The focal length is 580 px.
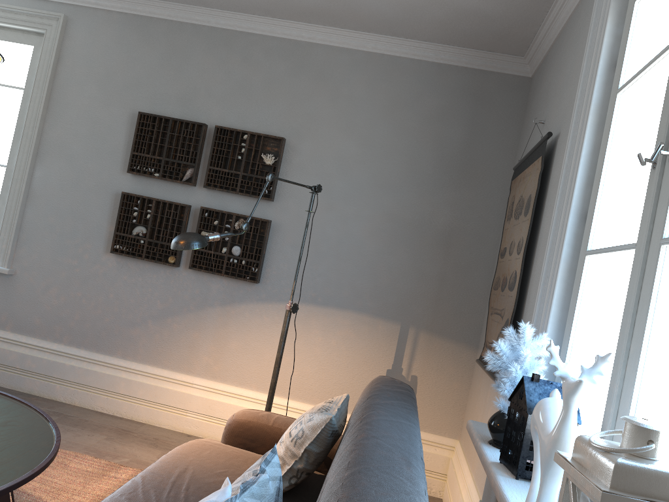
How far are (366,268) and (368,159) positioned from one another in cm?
70

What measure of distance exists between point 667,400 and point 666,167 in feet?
1.89

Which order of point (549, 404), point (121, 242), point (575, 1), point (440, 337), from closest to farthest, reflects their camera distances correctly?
point (549, 404), point (575, 1), point (440, 337), point (121, 242)

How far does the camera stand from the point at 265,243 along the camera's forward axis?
12.1 ft

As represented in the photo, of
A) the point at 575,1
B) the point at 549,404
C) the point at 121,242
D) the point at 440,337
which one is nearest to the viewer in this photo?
the point at 549,404

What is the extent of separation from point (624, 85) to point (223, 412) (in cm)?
290

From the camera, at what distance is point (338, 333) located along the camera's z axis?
12.1 feet

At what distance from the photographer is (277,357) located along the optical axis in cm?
291

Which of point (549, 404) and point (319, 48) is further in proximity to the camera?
point (319, 48)

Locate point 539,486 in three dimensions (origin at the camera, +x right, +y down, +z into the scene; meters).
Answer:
(0.43, 0.51, 1.23)

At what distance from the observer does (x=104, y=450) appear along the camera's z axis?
3179 mm

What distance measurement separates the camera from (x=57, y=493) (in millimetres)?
2542

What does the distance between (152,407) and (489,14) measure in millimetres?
3118

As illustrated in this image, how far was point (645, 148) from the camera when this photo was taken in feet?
5.28

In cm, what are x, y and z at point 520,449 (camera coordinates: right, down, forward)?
(51, 55, 158)

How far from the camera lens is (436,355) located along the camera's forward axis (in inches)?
142

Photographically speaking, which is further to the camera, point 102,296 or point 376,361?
point 102,296

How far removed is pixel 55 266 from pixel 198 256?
3.30 feet

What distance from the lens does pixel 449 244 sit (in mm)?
3628

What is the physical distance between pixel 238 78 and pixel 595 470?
11.3 feet

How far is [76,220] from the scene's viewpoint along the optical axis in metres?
3.93

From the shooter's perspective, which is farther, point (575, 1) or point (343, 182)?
point (343, 182)

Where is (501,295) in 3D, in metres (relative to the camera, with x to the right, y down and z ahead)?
(0.84, 0.24, 2.91)
